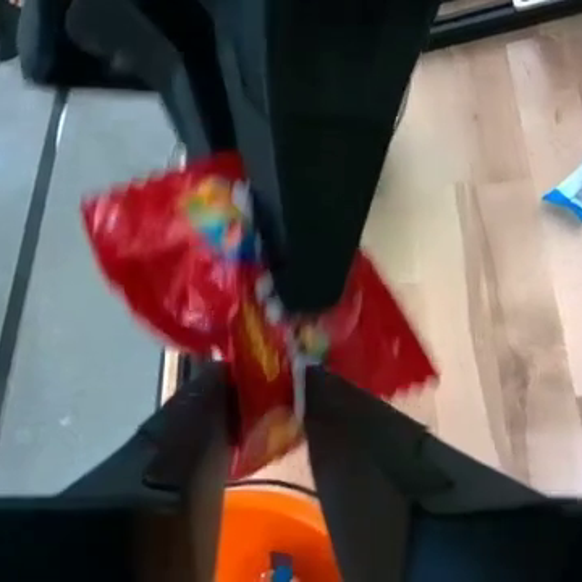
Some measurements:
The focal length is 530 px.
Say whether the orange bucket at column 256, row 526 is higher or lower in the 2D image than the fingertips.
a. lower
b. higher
a
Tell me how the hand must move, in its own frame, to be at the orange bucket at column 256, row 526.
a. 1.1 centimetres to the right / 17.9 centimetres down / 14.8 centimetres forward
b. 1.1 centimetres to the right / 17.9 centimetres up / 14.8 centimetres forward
a
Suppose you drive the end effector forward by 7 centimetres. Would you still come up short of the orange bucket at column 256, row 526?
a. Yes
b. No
a
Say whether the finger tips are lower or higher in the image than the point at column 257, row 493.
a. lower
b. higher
b
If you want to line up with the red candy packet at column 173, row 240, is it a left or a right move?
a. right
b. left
b
